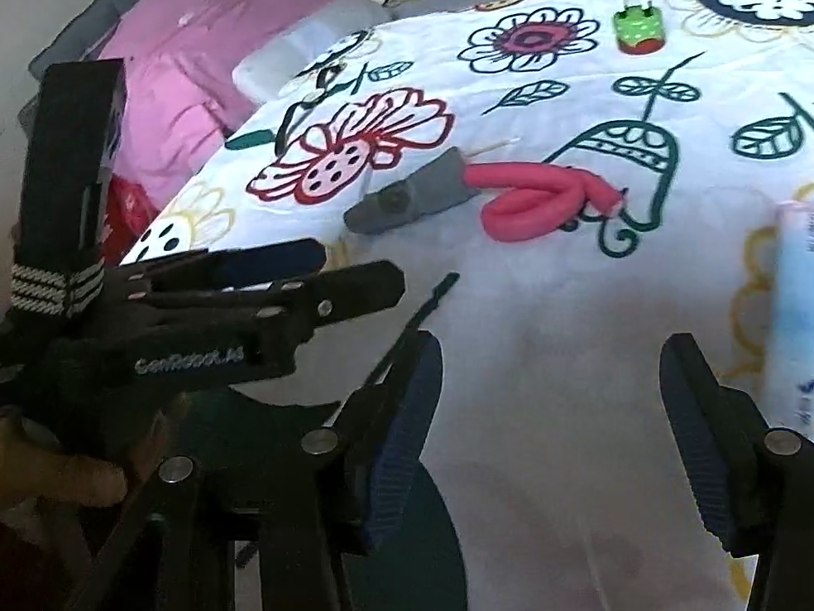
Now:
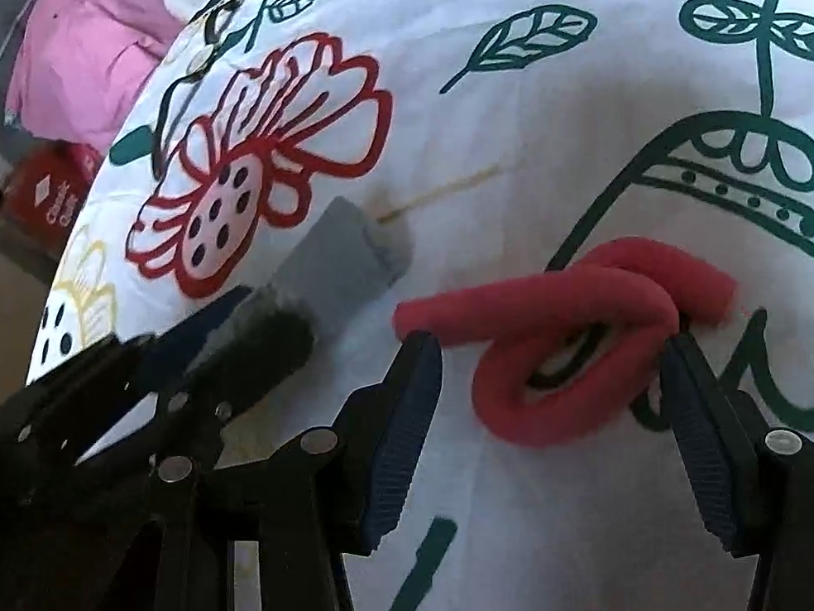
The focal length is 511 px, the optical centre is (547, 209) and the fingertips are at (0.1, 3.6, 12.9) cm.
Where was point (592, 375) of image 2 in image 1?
[541, 211]
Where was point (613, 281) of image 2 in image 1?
[555, 172]
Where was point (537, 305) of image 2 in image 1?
[515, 178]
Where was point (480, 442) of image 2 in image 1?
[480, 240]
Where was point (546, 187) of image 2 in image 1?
[529, 150]
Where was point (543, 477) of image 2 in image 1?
[510, 252]
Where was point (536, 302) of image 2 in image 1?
[517, 172]
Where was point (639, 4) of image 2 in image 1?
[594, 80]
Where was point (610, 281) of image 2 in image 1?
[554, 172]
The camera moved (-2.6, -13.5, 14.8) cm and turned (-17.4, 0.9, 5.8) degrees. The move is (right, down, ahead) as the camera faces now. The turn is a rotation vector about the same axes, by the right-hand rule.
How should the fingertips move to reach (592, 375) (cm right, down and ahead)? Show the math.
Same point in image 1: (541, 211)
Lens distortion: small
Corrected for the turn = (541, 211) rotated by (17.4, -0.9, -5.8) degrees = (525, 52)
Parallax in y = 52 − 375 = -323 px
Pixels from centre = 52 − 209 = -157 px
Depth = (focal length × move down − pixels from centre × move ahead) ÷ parallax = (511 × (-13.5) − (-157) × 14.8) ÷ (-323) = (-6898.5 − (-2323.6)) ÷ (-323) = -4574.9 ÷ (-323) = 14.2 cm
Right of the camera ≈ 1.3 cm
Down from the camera ≈ 4.8 cm
Offset = (right, down, depth) − fingertips = (1.3, 4.8, 14.2) − (0.1, 3.6, 12.9) = (1.2, 1.2, 1.3) cm
Would closing now pinch that exact spot? maybe
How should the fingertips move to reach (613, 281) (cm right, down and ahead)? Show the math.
Same point in image 1: (555, 172)
Lens distortion: small
Corrected for the turn = (555, 172) rotated by (17.4, -0.9, -5.8) degrees = (535, 7)
Parallax in y = 7 − 281 = -274 px
Pixels from centre = 7 − 209 = -202 px
Depth = (focal length × move down − pixels from centre × move ahead) ÷ parallax = (511 × (-13.5) − (-202) × 14.8) ÷ (-274) = (-6898.5 − (-2989.6)) ÷ (-274) = -3908.9 ÷ (-274) = 14.3 cm
Right of the camera = (x − centre x) × depth ÷ focal length = (613 − 547) × 14.3 ÷ 511 = 1.8 cm
Down from the camera = (y − centre y) × depth ÷ focal length = (281 − 209) × 14.3 ÷ 511 = 2.0 cm
Offset = (right, down, depth) − fingertips = (1.8, 2.0, 14.3) − (0.1, 3.6, 12.9) = (1.7, -1.6, 1.4) cm
Would closing now pinch that exact spot? no
